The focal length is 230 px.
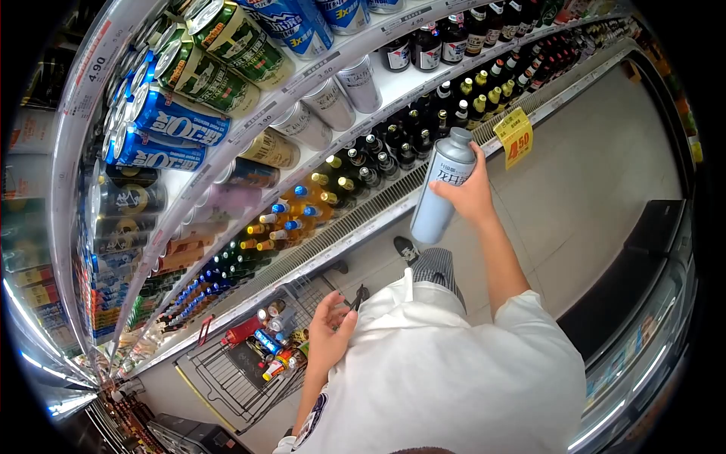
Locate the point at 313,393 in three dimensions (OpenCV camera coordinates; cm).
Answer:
(-7.3, 29.8, 32.8)

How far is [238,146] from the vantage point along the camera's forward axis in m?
0.334

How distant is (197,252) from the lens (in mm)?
658

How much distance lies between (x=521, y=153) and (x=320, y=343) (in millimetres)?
1154

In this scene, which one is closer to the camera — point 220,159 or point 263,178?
point 220,159

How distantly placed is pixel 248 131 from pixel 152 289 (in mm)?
873

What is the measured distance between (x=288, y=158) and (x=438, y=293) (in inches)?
19.04

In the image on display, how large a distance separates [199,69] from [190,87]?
0.97 inches

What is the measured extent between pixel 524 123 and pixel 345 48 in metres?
0.940

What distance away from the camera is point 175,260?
1.892 ft

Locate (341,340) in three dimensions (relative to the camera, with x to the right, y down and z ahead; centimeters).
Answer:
(-2.4, 20.2, 37.1)

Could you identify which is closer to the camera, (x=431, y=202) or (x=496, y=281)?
(x=496, y=281)

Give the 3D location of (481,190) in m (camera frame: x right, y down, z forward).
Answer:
(0.210, -0.059, 0.343)

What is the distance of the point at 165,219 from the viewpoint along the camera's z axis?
35.5 cm

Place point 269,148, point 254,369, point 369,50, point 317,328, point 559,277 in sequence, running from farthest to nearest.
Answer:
point 559,277, point 254,369, point 269,148, point 317,328, point 369,50

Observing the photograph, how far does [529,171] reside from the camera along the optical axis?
3.723ft

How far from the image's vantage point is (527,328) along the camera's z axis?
0.206 metres

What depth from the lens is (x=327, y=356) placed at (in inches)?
13.98

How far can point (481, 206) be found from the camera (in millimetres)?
343

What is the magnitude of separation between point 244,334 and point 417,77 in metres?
1.284

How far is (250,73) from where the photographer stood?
231 mm

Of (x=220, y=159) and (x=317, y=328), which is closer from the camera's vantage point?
(x=220, y=159)

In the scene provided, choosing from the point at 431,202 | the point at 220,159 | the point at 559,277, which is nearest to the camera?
the point at 220,159
